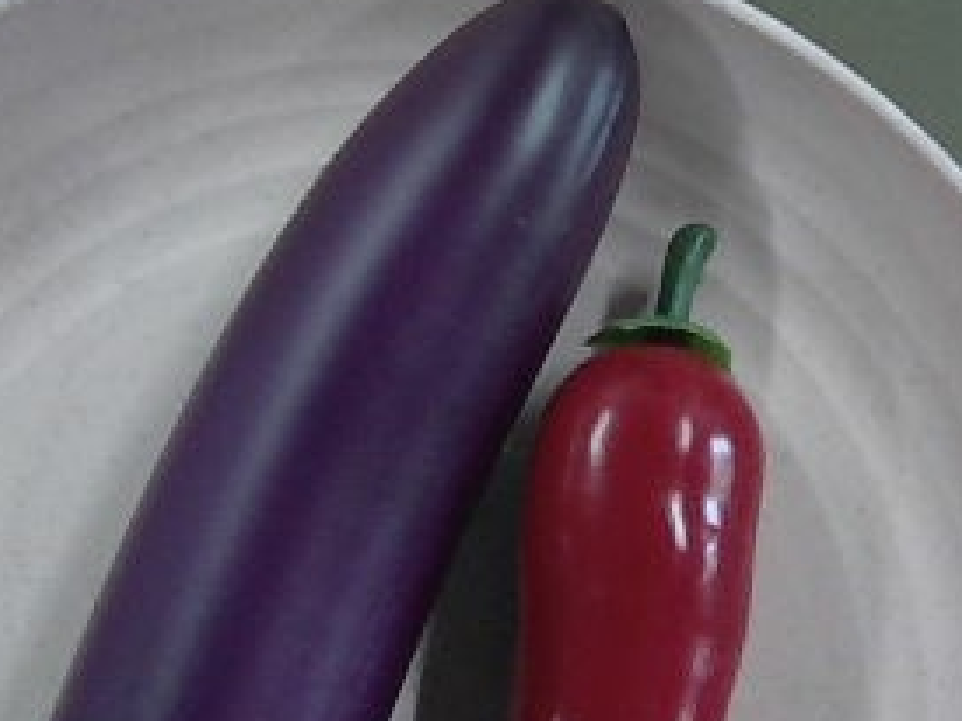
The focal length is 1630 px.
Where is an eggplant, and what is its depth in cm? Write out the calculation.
Location: (316, 484)
Endpoints: (162, 458), (444, 573)
Span in pixels = √((444 - 162)² + (573 - 458)²) = 305 px
True span ≈ 3.9 cm
Distance from the camera = focal length · true span / span in pixels = 1630 · 3.9 / 305 = 20.8 cm
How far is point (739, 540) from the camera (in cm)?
22.4
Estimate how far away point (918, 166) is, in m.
0.23
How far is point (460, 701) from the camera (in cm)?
23.2
